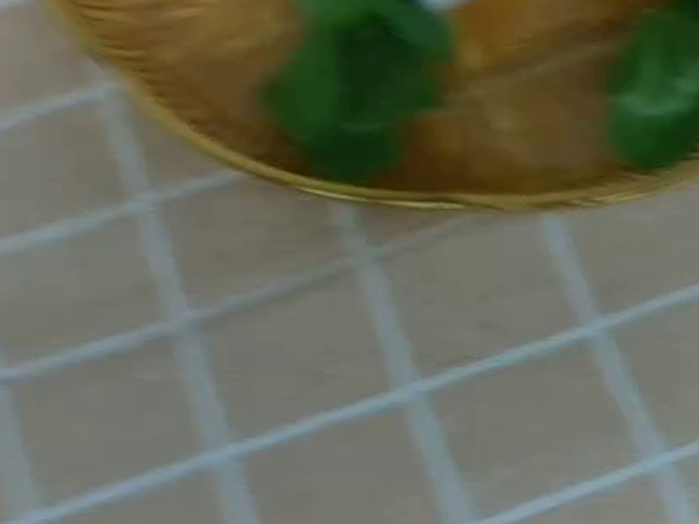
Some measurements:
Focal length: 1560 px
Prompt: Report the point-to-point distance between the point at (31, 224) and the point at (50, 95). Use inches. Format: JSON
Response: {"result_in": 1.6}

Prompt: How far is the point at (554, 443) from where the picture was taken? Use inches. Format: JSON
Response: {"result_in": 14.5}

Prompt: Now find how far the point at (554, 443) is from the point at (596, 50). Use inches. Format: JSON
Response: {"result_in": 4.4}

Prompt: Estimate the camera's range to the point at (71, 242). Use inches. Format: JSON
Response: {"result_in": 15.8}

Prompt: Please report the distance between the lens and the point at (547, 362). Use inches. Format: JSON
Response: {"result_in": 14.9}

